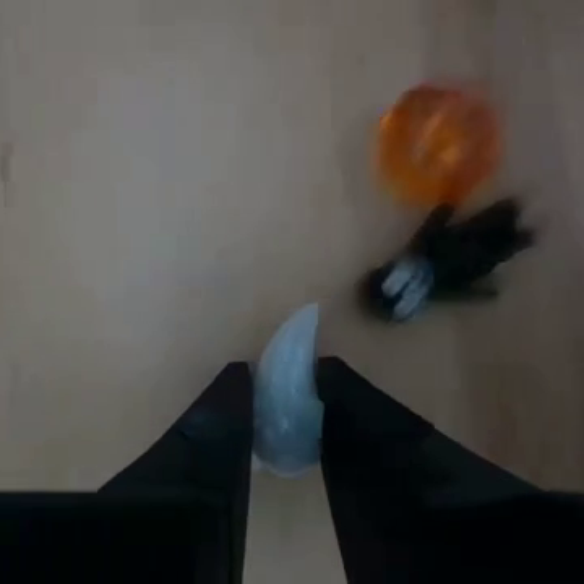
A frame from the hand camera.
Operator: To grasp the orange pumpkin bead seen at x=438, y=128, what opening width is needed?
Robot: It measures about 2.2 centimeters.
